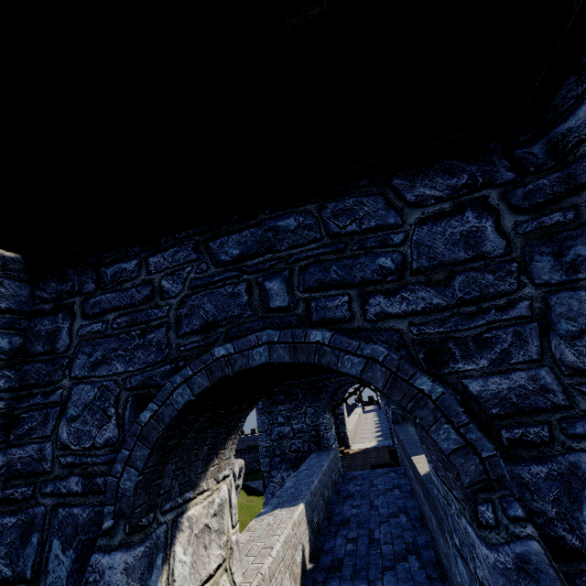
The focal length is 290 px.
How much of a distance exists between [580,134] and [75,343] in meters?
5.30

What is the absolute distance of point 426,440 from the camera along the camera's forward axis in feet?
10.4

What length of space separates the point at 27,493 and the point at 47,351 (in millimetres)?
1437

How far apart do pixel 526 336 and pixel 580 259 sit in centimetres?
75

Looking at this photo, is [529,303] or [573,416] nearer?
[573,416]

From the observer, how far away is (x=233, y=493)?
4316 mm

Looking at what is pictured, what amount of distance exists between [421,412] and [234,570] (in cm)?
373

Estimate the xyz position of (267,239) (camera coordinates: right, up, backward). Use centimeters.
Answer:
(-27, 58, -317)

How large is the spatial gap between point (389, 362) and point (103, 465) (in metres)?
2.92

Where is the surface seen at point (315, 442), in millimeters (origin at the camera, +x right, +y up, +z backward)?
(1022, -6822, -13352)

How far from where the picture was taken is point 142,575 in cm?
258

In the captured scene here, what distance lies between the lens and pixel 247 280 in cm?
308

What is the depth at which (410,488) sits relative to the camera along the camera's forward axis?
9773mm

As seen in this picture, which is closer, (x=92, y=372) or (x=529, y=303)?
(x=529, y=303)

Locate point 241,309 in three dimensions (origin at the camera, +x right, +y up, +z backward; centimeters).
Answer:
(-53, -16, -300)

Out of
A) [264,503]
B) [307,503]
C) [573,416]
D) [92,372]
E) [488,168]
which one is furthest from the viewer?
[264,503]

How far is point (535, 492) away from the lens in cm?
202

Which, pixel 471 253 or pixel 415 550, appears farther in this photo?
pixel 415 550

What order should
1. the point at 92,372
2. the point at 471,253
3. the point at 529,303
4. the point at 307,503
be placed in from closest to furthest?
1. the point at 529,303
2. the point at 471,253
3. the point at 92,372
4. the point at 307,503

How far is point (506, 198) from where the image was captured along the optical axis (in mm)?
2664

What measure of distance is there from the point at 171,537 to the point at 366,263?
3406 mm

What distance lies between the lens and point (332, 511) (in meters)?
8.87

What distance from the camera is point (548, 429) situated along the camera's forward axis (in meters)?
2.11
